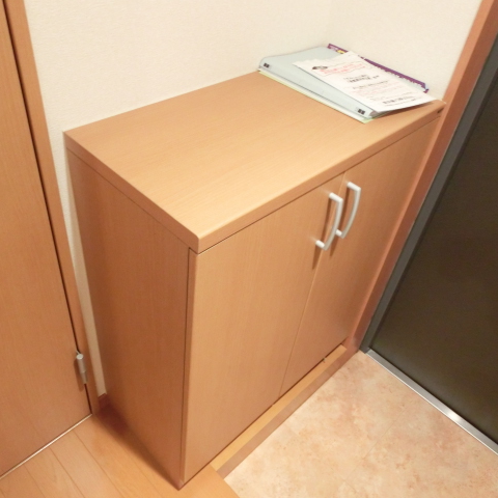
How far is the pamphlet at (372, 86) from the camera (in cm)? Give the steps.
Endpoints: (294, 63), (433, 100)
True size ≈ 33.7 cm
Size in the image = √((433 - 294)² + (100 - 63)²) = 144 px
Focal length ≈ 480 px
Distance from the camera = focal length · true size / size in the image = 480 · 33.7 / 144 = 112.3 cm
